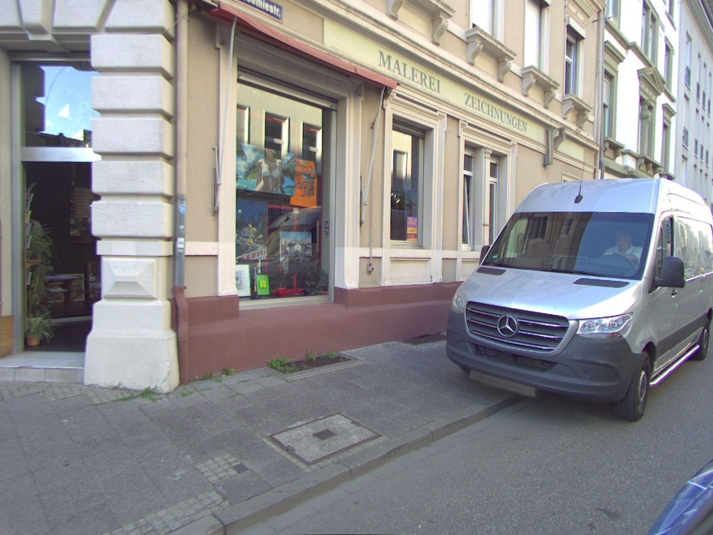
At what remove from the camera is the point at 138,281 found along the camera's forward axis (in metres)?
4.49

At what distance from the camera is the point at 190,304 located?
15.8ft

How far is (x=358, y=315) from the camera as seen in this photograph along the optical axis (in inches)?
258

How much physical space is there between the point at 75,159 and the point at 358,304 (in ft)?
13.1

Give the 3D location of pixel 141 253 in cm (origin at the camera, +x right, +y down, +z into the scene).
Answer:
(-224, -14, 455)

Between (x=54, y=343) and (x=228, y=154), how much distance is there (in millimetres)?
3156

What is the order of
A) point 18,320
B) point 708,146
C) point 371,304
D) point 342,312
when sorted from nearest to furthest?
point 18,320 < point 342,312 < point 371,304 < point 708,146

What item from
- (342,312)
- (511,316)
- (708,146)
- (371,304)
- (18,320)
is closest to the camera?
(511,316)

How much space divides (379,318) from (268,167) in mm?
2730

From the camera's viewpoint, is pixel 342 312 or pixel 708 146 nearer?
pixel 342 312

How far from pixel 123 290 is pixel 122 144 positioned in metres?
1.44

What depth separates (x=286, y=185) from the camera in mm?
6516

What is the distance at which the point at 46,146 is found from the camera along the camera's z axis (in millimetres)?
4986

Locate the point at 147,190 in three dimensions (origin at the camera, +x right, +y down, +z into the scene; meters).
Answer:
(-2.14, -0.76, 4.46)

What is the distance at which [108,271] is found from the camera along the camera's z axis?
4506 mm

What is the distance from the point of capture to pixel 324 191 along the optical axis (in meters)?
6.83

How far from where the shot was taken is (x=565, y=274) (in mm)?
4679

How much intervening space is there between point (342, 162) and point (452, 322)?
290cm

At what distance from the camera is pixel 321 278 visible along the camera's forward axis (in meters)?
6.94

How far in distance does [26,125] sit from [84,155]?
911mm

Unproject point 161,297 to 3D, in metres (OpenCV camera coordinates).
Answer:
(-2.04, 0.30, 4.59)

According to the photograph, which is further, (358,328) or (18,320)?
(358,328)

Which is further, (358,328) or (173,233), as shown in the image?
(358,328)
